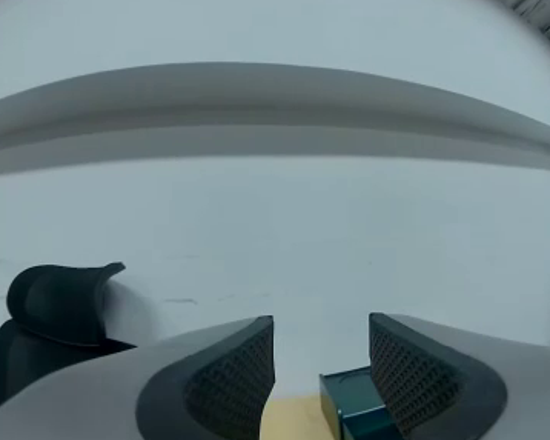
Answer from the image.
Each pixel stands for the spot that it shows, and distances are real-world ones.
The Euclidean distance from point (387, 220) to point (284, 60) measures 0.49 metres.
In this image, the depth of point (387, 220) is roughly 0.58 metres.
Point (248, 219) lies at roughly 0.56 metres from the camera.
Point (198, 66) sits 0.47 metres from the camera.
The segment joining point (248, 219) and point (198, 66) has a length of 0.37 metres.
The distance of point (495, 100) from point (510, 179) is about 0.36 metres.
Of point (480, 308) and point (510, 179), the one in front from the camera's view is point (480, 308).
